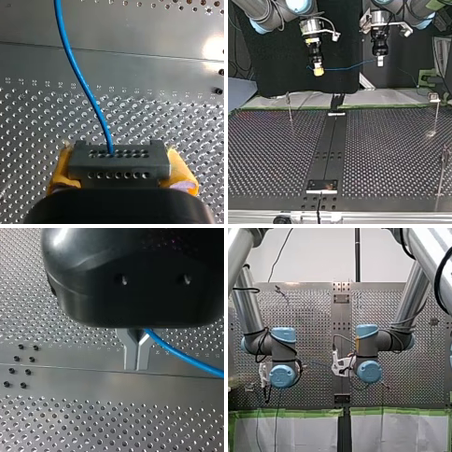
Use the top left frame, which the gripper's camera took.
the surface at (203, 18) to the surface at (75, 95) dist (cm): 22.1
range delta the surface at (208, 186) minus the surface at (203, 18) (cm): 7.9
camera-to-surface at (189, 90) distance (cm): 44.0
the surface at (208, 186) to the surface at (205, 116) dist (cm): 13.0
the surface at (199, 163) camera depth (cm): 47.6
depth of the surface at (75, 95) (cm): 44.2
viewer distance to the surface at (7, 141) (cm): 46.5
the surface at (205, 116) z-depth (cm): 45.2
